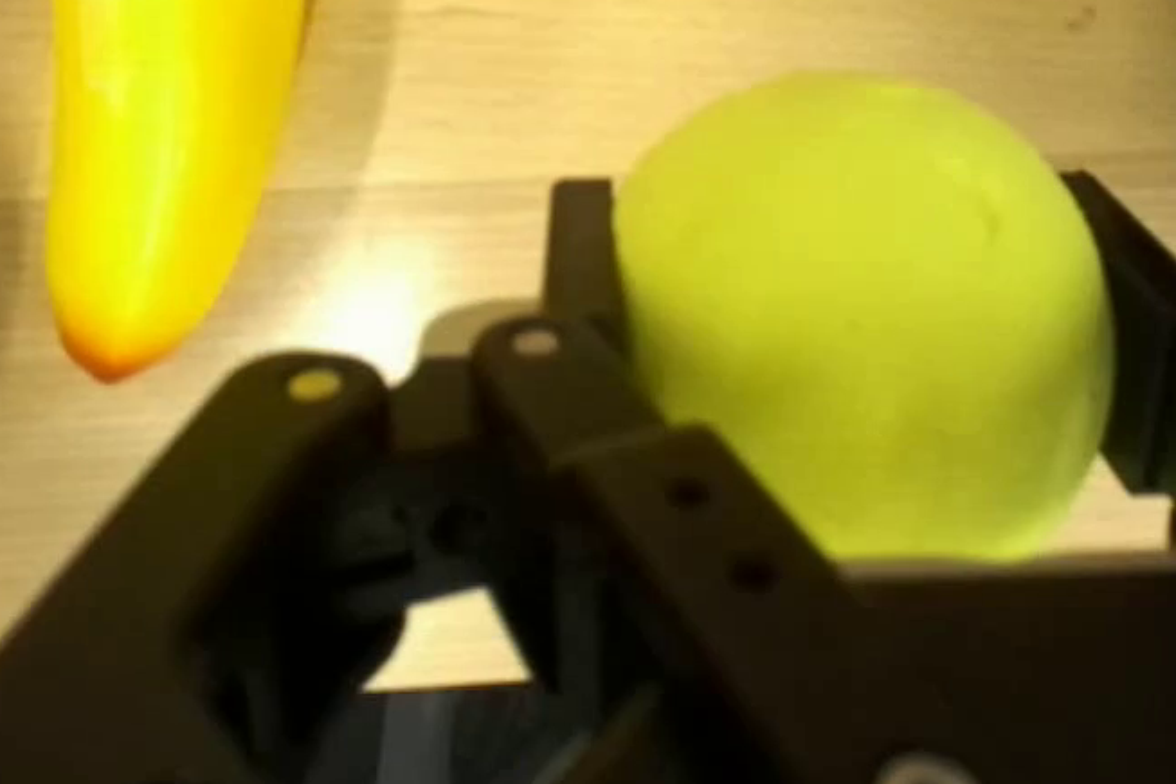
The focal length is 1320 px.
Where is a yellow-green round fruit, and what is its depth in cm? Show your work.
Pixel: (868, 345)
Edge pixels: (627, 317), (1110, 317)
Span in pixels = 1110 - 627 = 483 px
True span ≈ 5.1 cm
Depth = focal length · true span / span in pixels = 1320 · 5.1 / 483 = 13.9 cm
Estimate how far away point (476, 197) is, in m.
0.26
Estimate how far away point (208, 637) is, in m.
0.09
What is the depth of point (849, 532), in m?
0.13
